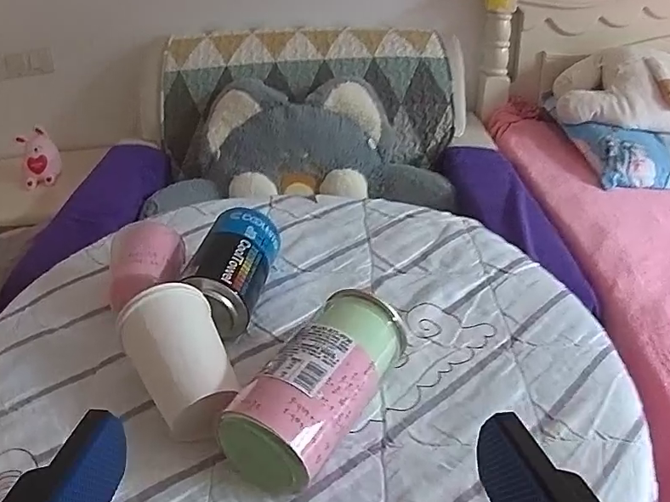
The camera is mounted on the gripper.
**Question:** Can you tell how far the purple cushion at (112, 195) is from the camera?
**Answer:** approx. 970 millimeters

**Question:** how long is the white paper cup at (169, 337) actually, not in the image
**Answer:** approx. 111 millimeters

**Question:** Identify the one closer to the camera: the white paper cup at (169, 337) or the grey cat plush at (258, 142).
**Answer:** the white paper cup

